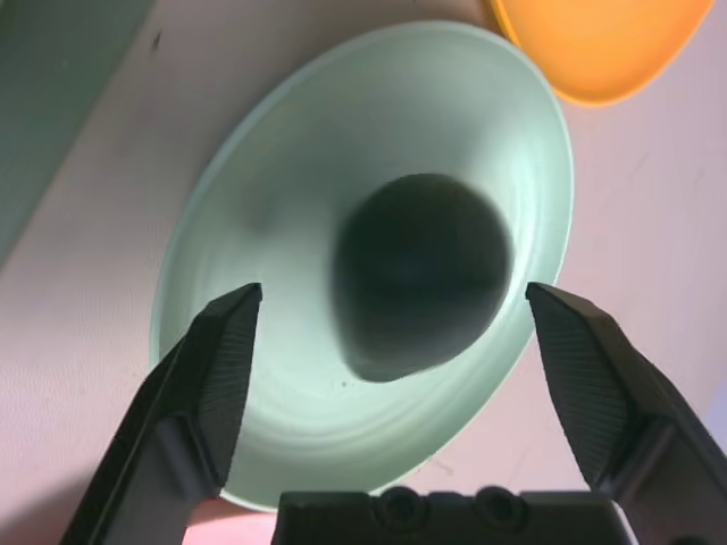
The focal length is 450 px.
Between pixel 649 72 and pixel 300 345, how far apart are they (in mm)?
215

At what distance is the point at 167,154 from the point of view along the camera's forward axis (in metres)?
0.128

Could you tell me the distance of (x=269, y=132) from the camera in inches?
5.45

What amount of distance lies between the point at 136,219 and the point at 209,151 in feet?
0.096

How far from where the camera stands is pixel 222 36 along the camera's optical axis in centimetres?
12.4

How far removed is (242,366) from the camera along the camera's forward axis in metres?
0.109

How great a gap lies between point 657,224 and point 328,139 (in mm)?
270

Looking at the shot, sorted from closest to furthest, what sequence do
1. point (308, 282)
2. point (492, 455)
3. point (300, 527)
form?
1. point (300, 527)
2. point (308, 282)
3. point (492, 455)

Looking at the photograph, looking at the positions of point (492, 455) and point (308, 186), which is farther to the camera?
point (492, 455)

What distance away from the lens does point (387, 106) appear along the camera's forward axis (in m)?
0.154

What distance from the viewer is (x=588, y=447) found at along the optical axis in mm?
89

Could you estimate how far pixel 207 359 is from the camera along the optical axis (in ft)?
0.296

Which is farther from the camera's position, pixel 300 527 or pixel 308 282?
pixel 308 282

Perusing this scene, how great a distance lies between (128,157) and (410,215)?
100 mm

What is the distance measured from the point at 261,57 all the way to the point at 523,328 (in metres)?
0.183

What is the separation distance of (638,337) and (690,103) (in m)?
0.187

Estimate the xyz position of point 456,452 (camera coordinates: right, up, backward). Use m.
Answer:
(0.061, -0.111, -0.274)

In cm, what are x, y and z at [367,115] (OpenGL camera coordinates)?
(0.3, 5.4, -15.2)

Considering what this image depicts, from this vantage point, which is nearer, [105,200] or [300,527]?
[300,527]

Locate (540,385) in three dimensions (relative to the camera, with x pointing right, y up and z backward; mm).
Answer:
(123, -76, -299)

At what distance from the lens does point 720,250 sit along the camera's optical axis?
393 millimetres

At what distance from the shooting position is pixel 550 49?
184 mm

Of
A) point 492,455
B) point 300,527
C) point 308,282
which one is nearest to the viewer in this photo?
point 300,527
